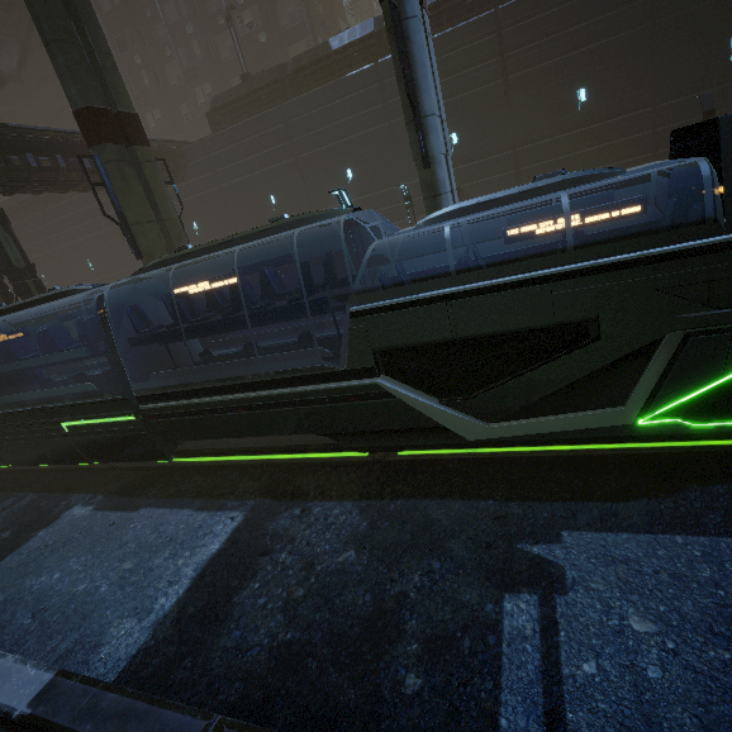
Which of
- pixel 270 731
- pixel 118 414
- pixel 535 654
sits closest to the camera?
pixel 270 731

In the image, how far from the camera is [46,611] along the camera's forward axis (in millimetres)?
8588

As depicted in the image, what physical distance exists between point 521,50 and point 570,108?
354 centimetres

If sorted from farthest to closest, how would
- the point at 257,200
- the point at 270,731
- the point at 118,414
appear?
the point at 257,200, the point at 118,414, the point at 270,731

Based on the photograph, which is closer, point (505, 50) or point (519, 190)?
point (519, 190)

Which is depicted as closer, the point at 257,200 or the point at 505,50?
the point at 505,50

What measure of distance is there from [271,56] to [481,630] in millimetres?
38684

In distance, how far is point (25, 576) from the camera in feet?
32.5

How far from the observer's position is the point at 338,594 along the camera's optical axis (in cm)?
702

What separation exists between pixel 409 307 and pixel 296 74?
22.7 metres

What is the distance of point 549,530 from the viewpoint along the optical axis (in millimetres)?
7101

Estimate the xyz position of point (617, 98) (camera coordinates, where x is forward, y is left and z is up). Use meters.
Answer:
(18.68, -11.58, 12.33)

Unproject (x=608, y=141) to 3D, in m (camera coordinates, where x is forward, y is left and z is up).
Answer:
(19.41, -11.61, 10.75)

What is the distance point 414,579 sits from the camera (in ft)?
22.6

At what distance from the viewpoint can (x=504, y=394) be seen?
23.8 feet

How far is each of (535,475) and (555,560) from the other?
2173 millimetres

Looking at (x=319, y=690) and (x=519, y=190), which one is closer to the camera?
(x=319, y=690)

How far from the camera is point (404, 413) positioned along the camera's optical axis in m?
8.12

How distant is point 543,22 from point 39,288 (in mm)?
25475

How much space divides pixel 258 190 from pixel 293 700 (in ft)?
87.4

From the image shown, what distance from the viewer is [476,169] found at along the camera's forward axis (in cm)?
2149

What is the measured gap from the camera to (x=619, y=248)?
582 centimetres

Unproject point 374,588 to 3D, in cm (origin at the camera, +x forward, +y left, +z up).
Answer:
(695, -14, -382)
